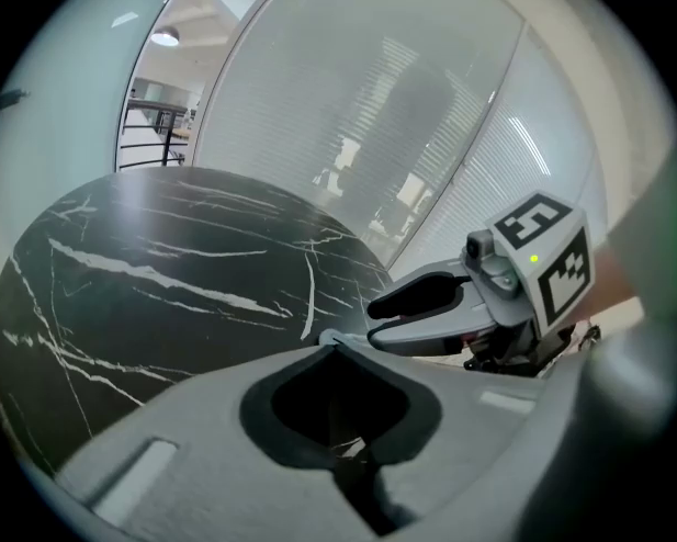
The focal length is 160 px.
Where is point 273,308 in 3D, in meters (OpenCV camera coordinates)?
(-0.078, 0.046, 0.190)

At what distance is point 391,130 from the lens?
0.51 meters

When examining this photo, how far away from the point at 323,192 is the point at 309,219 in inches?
9.68

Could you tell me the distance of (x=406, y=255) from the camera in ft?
2.66

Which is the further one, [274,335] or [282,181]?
[282,181]

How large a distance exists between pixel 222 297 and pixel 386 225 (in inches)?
27.99

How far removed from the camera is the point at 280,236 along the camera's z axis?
0.32 meters

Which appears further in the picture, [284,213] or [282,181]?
[282,181]

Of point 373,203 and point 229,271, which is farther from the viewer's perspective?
point 373,203

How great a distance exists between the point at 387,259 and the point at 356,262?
47.4 cm

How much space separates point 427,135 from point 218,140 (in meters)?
0.88

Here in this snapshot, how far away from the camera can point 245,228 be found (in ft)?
0.93

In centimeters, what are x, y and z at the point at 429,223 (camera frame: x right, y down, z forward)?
(43.7, -22.8, 71.9)

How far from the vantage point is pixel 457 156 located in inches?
21.39

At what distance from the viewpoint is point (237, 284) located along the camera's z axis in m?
0.19

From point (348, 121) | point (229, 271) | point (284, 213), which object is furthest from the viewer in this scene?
point (348, 121)

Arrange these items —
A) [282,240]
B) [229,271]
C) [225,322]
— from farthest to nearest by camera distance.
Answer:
[282,240] > [229,271] > [225,322]

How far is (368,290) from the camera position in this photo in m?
0.33

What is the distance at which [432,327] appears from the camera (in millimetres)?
113

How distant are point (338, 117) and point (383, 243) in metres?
0.57

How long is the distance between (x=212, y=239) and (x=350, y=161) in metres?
0.59

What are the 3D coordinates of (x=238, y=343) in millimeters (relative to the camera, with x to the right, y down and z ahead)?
(-96, 71, 138)

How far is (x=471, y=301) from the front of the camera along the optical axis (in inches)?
4.39
